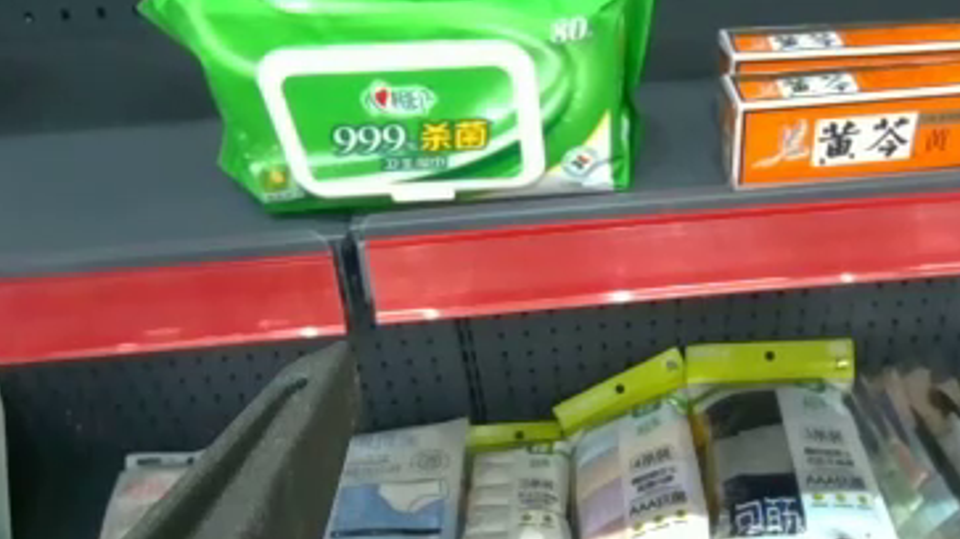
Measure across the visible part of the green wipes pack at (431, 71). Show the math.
Physical size ≈ 18.4 cm
Edges: (209, 85), (642, 59)
Apparent size = √((642 - 209)² + (85 - 59)²) = 434 px
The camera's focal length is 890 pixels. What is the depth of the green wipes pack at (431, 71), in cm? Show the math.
Distance from the camera = focal length × physical size / apparent size = 890 × 18.4 / 434 = 37.7 cm
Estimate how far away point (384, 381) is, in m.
0.850
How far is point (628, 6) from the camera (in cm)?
37.2
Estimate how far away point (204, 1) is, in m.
0.358
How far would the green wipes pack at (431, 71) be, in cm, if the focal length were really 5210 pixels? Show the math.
Distance from the camera = focal length × physical size / apparent size = 5210 × 18.4 / 434 = 220.9 cm
